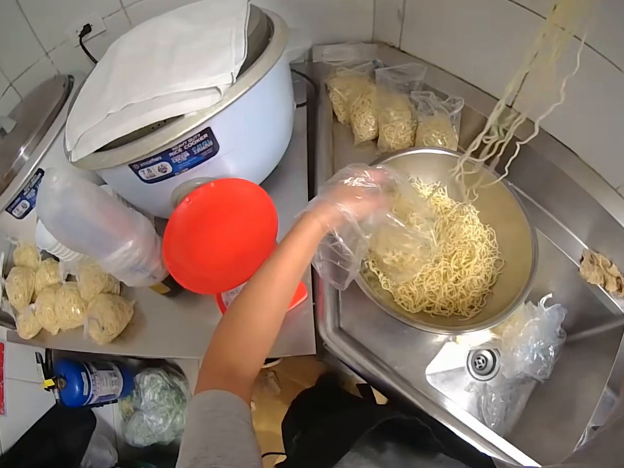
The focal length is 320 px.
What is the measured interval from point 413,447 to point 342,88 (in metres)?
0.750

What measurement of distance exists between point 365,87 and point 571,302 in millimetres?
812

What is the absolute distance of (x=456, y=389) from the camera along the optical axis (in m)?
0.784

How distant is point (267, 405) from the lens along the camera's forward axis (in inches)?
48.06

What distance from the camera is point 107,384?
82.8cm

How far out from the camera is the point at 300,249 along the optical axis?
12.96 inches

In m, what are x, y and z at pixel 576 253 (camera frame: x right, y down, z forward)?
(0.631, 0.028, 0.559)

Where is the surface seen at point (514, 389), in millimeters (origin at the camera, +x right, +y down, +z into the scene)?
(605, 462, 717)

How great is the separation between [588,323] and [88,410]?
1631 millimetres

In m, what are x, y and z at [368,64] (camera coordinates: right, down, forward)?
(0.121, -0.407, 0.662)

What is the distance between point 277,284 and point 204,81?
0.891 feet

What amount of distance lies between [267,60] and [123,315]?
1.685 feet

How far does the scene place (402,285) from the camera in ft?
1.799

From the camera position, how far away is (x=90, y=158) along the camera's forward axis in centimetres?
37.1

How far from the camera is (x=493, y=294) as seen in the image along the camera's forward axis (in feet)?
1.667

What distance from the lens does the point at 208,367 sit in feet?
0.927

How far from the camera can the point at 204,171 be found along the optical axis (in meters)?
0.470

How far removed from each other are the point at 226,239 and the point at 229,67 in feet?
0.751
